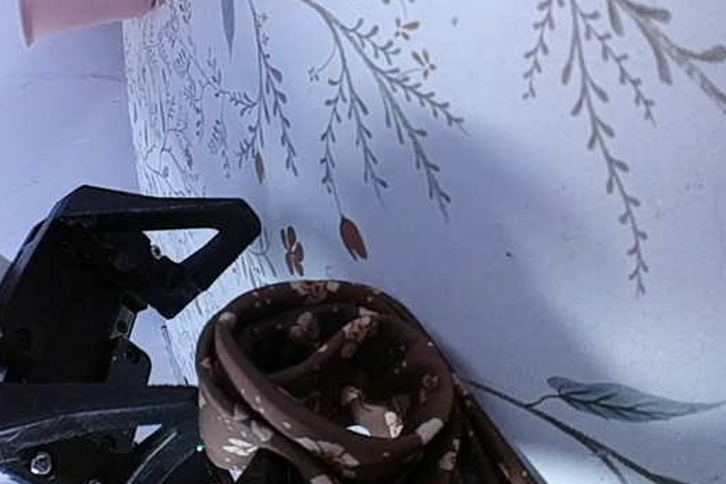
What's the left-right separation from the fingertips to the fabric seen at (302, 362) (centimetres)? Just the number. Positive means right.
-1.1
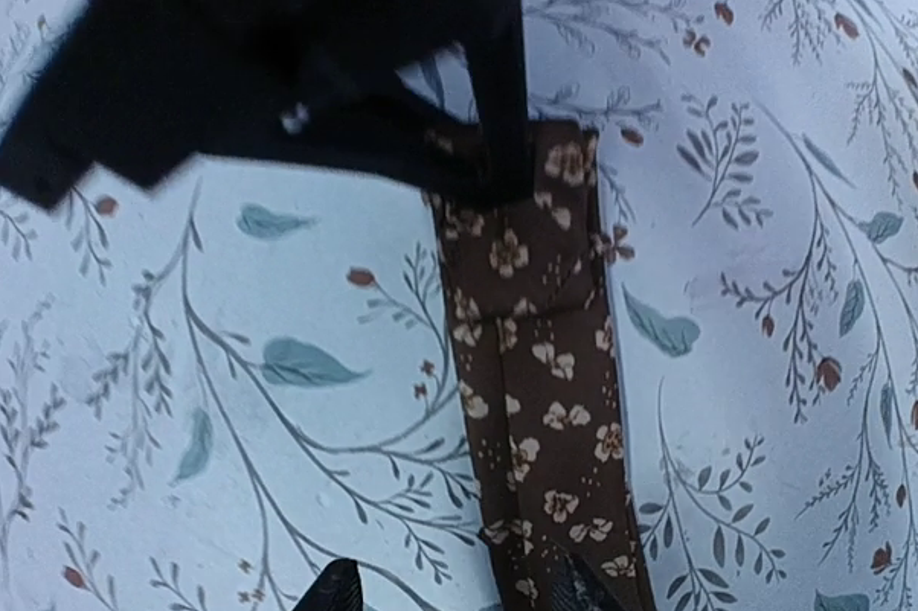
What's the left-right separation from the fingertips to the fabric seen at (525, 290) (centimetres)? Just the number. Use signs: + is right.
1.8
